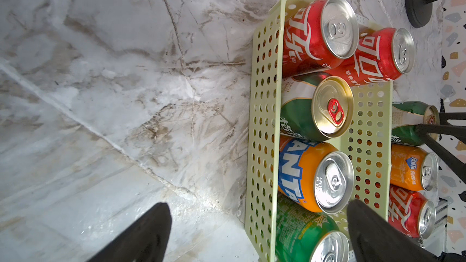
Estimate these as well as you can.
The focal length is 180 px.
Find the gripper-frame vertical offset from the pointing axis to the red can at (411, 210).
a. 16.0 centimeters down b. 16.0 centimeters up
a
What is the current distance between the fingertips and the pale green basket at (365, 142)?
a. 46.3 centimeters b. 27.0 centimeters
b
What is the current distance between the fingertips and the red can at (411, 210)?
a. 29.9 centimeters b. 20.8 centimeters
a
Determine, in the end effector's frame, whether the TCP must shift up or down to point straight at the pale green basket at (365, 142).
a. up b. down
b
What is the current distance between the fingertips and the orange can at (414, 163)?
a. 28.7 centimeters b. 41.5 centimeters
a
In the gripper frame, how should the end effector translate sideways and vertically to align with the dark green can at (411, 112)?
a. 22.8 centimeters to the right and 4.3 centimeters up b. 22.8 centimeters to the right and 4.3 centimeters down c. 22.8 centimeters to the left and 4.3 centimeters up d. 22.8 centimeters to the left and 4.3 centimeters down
b
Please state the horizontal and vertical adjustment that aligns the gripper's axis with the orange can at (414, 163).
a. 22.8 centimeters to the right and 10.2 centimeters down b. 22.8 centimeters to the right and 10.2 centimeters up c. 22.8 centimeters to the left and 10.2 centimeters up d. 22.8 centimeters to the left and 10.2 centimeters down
a
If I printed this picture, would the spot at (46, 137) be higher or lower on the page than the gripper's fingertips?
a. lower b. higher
b
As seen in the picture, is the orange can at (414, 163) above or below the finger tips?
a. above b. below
a
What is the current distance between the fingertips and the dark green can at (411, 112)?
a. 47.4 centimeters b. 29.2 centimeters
b
